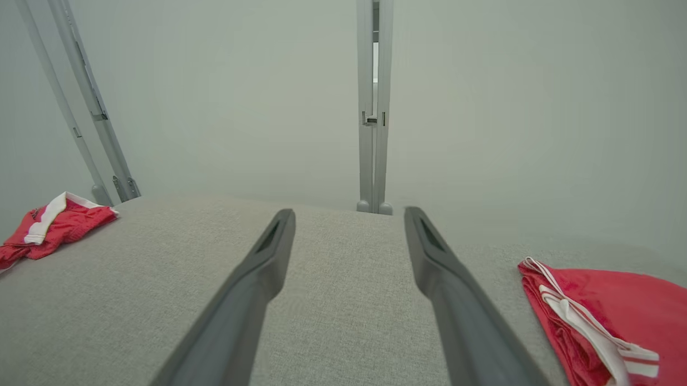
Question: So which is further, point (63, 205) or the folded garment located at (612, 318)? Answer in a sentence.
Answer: Between point (63, 205) and the folded garment located at (612, 318), the more distant from the lens is point (63, 205).

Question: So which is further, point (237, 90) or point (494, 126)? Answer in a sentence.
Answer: Between point (237, 90) and point (494, 126), the more distant from the lens is point (237, 90).

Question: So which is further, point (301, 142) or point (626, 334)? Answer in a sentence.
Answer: Between point (301, 142) and point (626, 334), the more distant from the lens is point (301, 142).

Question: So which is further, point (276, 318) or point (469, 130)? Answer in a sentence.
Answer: Between point (276, 318) and point (469, 130), the more distant from the lens is point (469, 130).

